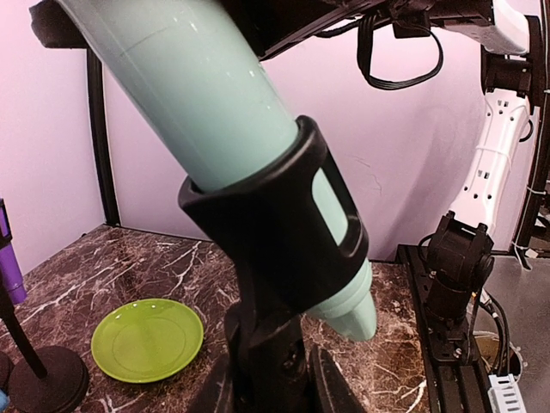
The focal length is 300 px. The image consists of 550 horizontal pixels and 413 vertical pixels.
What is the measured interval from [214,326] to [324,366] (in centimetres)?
33.1

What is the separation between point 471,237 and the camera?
11.58 inches

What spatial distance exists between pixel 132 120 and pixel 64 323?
48.1 cm

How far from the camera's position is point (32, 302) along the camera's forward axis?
0.377 m

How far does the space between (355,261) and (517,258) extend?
2.154ft

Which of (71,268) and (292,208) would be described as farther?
(71,268)

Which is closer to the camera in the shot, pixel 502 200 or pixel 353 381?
pixel 353 381

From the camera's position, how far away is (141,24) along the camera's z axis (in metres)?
0.049

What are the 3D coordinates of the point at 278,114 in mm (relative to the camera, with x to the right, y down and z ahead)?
(3, -22, 67)

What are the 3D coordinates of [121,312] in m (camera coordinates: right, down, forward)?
(-0.207, 0.149, 0.365)

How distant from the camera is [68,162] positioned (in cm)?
58.1

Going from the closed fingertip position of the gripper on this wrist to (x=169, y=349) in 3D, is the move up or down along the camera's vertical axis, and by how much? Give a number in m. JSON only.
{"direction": "down", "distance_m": 0.122}

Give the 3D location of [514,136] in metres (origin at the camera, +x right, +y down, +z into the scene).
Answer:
(0.310, -0.089, 0.272)

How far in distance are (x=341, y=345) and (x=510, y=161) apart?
1.050 ft

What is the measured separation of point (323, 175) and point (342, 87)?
0.484m

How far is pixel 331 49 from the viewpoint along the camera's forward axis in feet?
1.563

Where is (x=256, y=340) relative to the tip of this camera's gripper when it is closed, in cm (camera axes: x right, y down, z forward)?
(-0.5, -1.9, -2.0)

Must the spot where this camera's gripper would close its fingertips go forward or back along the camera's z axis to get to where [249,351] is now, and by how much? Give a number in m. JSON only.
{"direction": "back", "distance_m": 0.020}

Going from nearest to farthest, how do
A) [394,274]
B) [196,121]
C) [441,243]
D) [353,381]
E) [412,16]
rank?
[196,121], [412,16], [353,381], [441,243], [394,274]

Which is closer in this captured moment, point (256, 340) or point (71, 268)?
point (256, 340)

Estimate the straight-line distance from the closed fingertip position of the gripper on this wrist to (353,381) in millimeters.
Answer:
256

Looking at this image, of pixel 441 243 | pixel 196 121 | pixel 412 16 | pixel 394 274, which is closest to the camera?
pixel 196 121

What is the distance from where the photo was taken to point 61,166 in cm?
56.2

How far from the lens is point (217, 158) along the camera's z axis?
63mm

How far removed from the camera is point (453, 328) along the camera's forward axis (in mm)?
323

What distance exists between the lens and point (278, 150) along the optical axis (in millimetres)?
66
